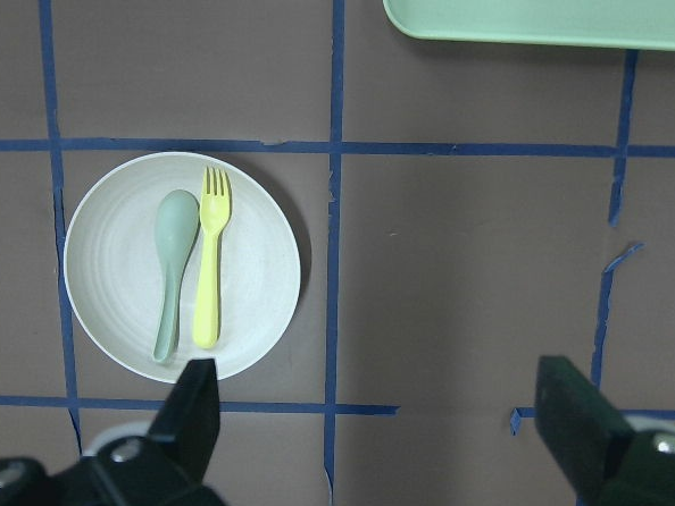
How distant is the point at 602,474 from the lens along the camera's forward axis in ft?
0.276

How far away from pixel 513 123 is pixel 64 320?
1.412 feet

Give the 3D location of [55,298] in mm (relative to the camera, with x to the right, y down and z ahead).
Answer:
(-254, 41, 478)

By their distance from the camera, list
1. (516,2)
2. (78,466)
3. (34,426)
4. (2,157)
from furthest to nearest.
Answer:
(34,426), (2,157), (516,2), (78,466)

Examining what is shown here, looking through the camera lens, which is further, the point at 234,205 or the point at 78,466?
the point at 234,205

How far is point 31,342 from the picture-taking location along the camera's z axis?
48.6 cm

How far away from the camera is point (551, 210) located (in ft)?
1.487

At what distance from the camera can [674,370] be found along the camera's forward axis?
18.88 inches

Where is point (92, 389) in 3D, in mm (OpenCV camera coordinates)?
(-227, 127, 495)

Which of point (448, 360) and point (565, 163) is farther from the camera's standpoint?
point (448, 360)

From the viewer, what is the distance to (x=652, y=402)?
0.486m

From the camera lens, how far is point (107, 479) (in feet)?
0.305

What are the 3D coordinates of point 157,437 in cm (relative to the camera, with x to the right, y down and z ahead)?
(-3.7, 3.8, 11.0)

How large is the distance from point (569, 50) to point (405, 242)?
0.673 ft

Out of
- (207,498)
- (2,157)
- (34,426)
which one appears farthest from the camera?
(34,426)

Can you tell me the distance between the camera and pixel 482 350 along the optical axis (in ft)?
1.569

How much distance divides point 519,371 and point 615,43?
28.6 cm

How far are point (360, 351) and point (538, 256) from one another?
0.176 m

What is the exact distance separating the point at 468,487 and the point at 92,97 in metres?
0.485

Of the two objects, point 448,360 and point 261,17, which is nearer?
point 261,17

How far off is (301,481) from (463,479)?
152 mm

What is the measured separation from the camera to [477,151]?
0.444 m

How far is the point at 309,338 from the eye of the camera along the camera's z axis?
0.481m
